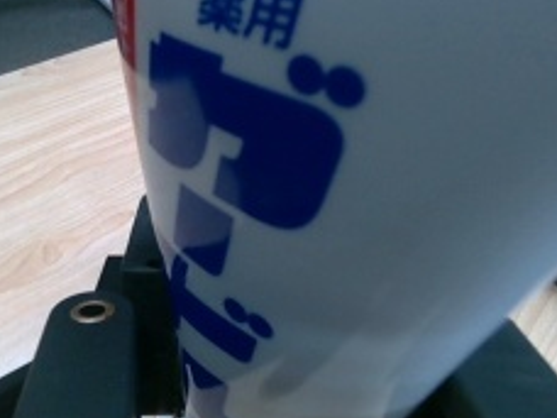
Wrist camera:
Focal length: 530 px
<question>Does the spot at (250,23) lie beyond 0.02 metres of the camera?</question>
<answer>yep</answer>
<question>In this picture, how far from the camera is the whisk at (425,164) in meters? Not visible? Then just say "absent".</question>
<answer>absent</answer>
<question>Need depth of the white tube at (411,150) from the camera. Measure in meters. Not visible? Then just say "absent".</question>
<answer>0.043 metres from the camera.</answer>
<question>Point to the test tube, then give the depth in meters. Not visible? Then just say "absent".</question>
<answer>absent</answer>
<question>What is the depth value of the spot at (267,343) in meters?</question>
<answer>It's about 0.064 metres away.</answer>
